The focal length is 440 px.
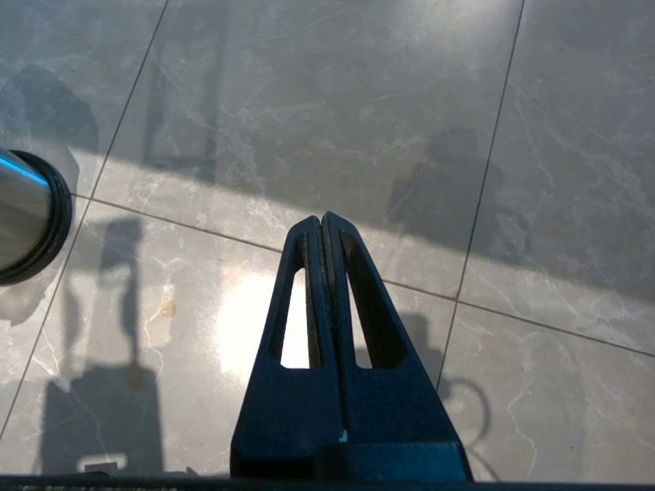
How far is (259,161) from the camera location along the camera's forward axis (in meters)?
0.68

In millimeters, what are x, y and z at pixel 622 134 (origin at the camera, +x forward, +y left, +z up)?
(690, -438, 166)

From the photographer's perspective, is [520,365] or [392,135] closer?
[520,365]

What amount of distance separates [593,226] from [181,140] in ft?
2.08

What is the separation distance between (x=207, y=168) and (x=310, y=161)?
16.4cm

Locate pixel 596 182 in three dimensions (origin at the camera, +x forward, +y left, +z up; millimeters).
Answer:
(674, -392, 92)

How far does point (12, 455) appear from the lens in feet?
1.94

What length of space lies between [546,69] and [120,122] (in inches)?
26.90

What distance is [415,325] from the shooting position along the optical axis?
2.065ft

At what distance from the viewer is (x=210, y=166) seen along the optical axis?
679mm

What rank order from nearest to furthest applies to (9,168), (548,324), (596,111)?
1. (9,168)
2. (548,324)
3. (596,111)

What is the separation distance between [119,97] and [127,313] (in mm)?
357

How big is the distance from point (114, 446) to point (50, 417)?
0.11 metres

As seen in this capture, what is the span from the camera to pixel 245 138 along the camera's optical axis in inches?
27.08

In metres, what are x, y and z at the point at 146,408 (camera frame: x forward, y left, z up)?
(0.608, 0.263, -0.238)

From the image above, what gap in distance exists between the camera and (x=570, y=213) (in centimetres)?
66.4

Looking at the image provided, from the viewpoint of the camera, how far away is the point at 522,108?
696 millimetres

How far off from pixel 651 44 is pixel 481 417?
2.058 ft

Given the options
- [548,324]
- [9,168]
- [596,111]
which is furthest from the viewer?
[596,111]

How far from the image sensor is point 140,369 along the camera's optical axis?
619 millimetres

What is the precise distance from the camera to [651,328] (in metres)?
0.64

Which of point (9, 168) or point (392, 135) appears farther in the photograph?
point (392, 135)

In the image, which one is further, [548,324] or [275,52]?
[275,52]
